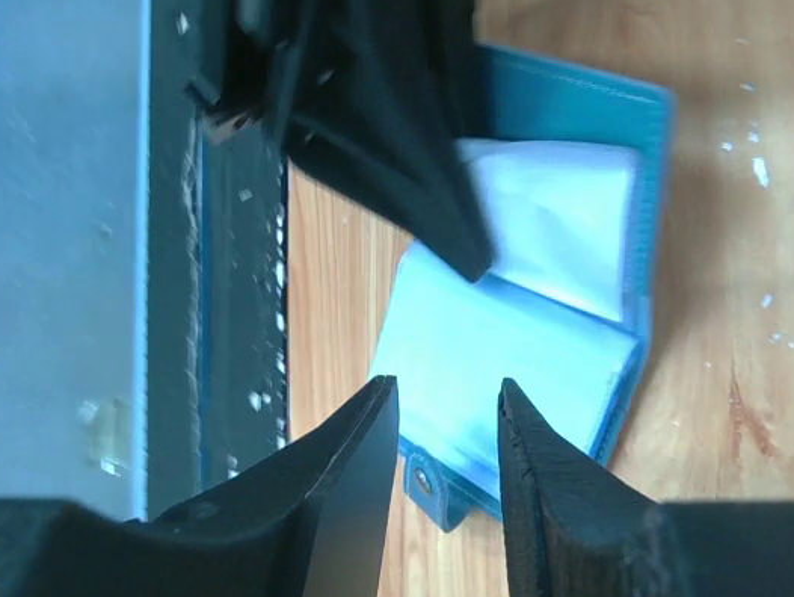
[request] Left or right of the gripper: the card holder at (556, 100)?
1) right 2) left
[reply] 1
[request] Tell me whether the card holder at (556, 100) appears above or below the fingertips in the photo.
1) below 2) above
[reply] 2
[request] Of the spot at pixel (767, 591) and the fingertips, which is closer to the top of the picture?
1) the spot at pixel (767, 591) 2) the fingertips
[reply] 2
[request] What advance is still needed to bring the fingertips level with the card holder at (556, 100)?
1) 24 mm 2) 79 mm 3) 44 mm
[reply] 2
